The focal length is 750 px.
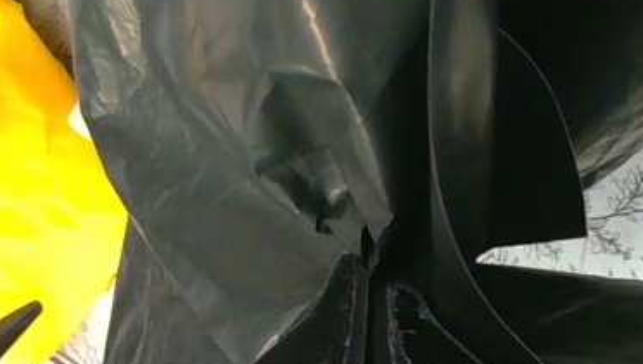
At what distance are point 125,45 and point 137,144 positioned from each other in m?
0.026

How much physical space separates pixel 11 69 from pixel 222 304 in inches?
12.19

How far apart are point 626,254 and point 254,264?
0.131m

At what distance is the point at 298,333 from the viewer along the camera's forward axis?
0.101 metres

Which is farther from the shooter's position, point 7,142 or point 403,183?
point 7,142

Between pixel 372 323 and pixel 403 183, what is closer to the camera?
pixel 372 323

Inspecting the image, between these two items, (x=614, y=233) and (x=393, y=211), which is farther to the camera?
(x=614, y=233)

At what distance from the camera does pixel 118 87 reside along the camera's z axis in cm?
20.2

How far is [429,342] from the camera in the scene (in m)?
0.096

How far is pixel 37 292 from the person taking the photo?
0.582 meters

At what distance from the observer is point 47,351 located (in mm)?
625

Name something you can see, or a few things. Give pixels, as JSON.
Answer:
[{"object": "black plastic bag", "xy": [244, 12]}]

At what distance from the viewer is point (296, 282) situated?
177mm

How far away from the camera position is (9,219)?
543 mm

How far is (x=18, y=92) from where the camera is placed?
1.479 ft

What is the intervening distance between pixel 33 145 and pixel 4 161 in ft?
0.081

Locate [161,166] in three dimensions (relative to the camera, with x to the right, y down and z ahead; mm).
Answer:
(-42, -4, 201)

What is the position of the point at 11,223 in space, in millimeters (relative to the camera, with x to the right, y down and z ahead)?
(-219, 29, 547)
